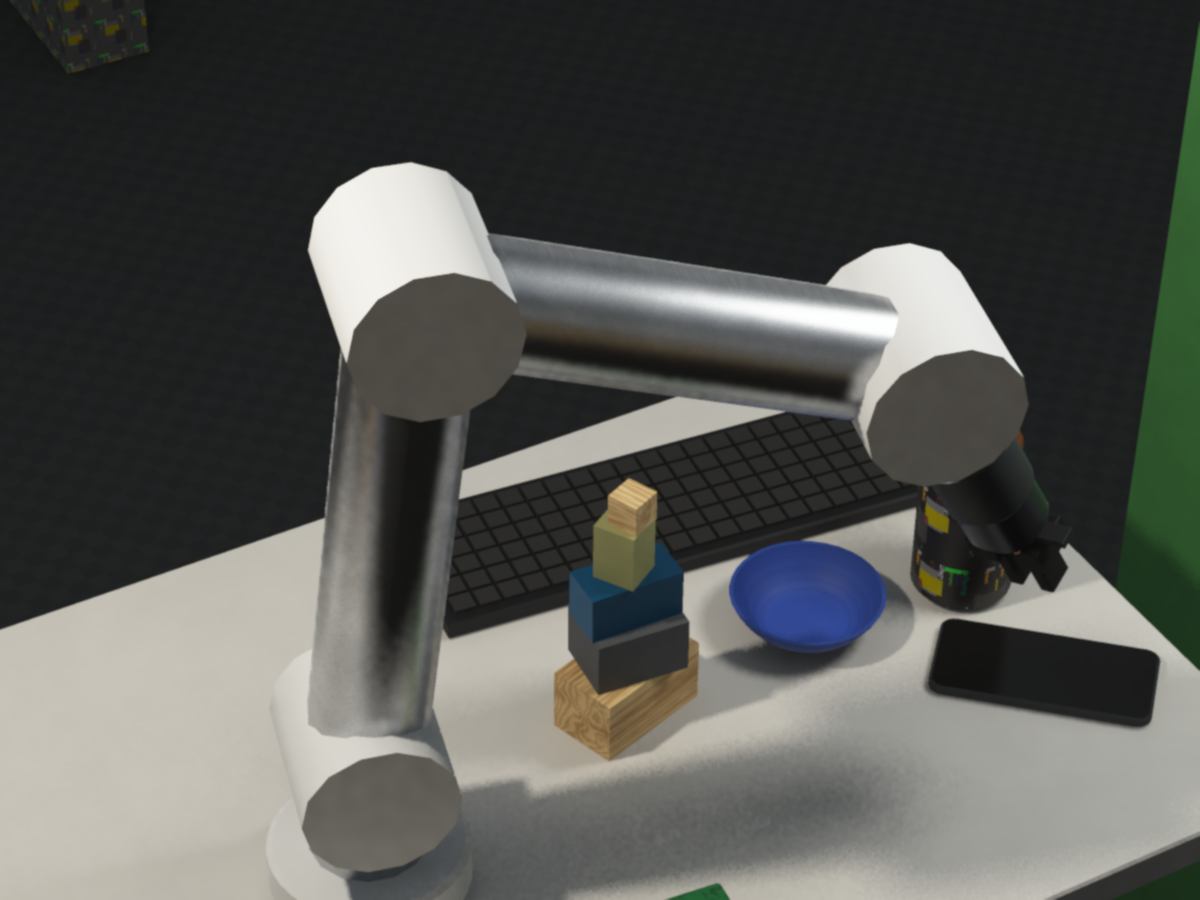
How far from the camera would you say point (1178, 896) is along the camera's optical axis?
119.50 inches

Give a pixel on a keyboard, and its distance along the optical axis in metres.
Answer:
(698, 510), 2.372 metres

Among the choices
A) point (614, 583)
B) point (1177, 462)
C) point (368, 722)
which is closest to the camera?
point (368, 722)

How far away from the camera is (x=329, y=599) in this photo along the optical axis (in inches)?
75.81

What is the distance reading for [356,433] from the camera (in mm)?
1841

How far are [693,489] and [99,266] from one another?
6.118 ft

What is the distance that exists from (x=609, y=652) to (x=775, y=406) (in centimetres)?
31.1

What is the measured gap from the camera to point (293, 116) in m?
4.365

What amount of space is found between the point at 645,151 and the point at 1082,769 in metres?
2.227

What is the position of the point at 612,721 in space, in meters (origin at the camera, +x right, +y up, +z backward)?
(0.008, -0.184, -2.165)

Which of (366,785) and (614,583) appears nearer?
(366,785)

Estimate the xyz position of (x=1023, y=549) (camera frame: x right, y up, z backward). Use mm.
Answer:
(271, -64, -2041)

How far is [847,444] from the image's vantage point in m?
2.430

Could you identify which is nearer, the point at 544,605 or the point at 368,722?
the point at 368,722

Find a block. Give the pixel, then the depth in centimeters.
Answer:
[623,605], 213.5 centimeters

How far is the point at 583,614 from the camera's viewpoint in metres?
2.142

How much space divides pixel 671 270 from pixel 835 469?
58.3 cm

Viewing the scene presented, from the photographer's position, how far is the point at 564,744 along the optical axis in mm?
2199

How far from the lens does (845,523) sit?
7.795 feet
